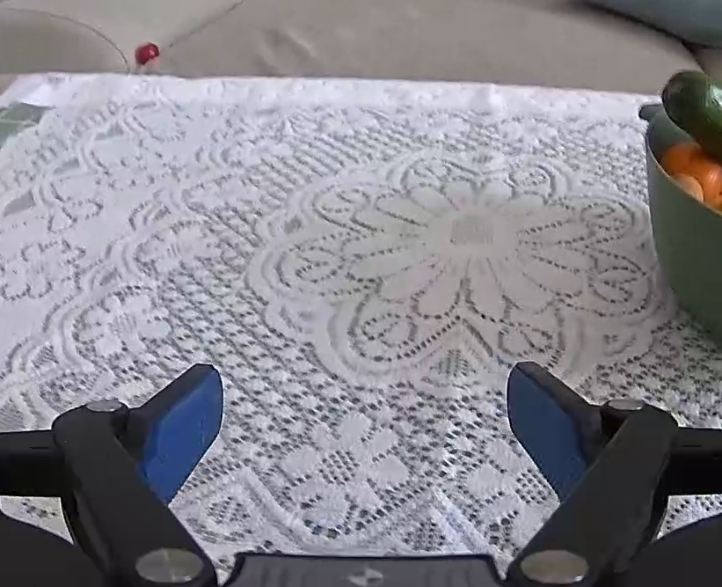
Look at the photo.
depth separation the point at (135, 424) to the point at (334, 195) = 34 cm.
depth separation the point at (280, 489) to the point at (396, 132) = 28 cm.
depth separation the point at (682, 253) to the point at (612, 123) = 25 cm.
